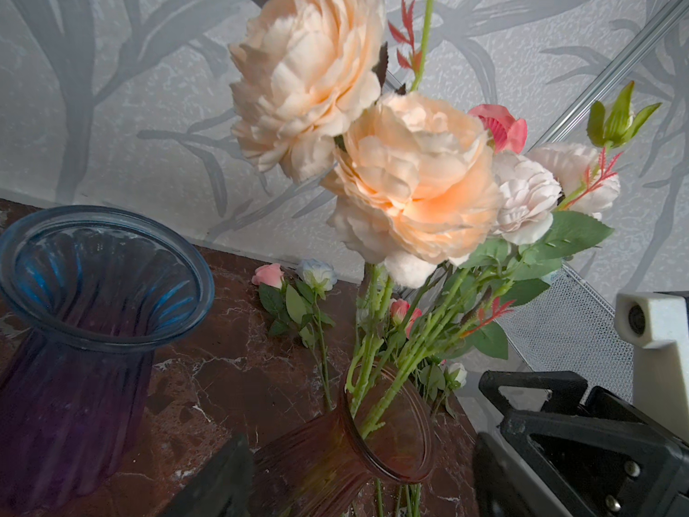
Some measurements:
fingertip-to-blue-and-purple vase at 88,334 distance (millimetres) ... 149
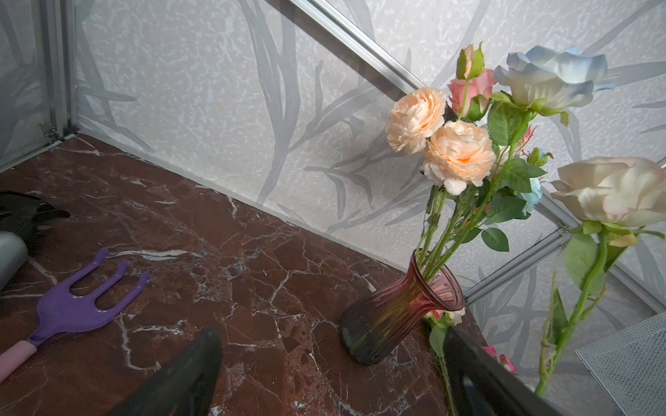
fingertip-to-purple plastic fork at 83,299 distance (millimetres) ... 360
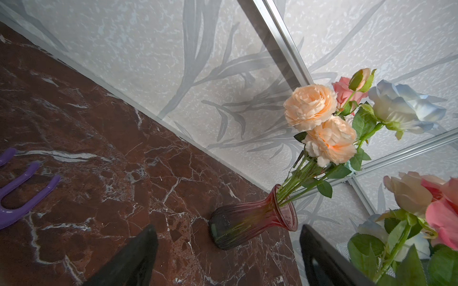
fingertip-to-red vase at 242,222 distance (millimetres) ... 335
